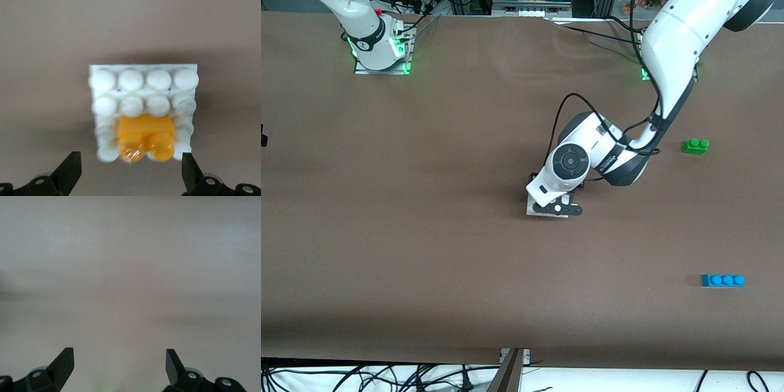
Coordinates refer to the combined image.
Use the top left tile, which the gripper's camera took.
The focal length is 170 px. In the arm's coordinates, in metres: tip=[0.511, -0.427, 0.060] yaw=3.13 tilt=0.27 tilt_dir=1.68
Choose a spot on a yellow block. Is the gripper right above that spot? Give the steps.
Yellow block: at (144, 131)
Where the gripper would land: (132, 145)
Offset right in the image ≈ 0.013 m
Offset up in the image ≈ 0.008 m
Image right, in the arm's axes = (cos(yaw), sin(yaw)) = (cos(3.13), sin(3.13)) = (-1.000, 0.012)
Image up, in the arm's axes = (-sin(yaw), cos(yaw)) = (-0.012, -1.000)
Move = offset right × image right + offset up × image up = 0.013 × (-1.000, 0.012) + 0.008 × (-0.012, -1.000) = (-0.013, -0.008) m
Target = tip + move = (0.511, -0.427) + (-0.013, -0.008) = (0.498, -0.435) m
Distance to move = √((-0.013)² + (-0.008)²) = 0.015 m
Lined up (within 0.02 m)? 0.015 < 0.02, so yes
